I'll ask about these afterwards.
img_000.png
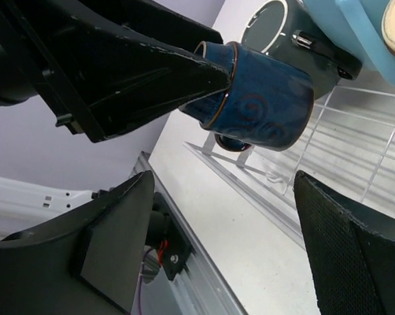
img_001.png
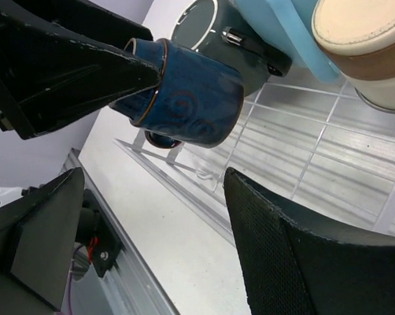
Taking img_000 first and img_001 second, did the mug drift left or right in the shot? left
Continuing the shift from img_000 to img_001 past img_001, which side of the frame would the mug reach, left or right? left
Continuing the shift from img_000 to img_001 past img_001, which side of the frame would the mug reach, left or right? left
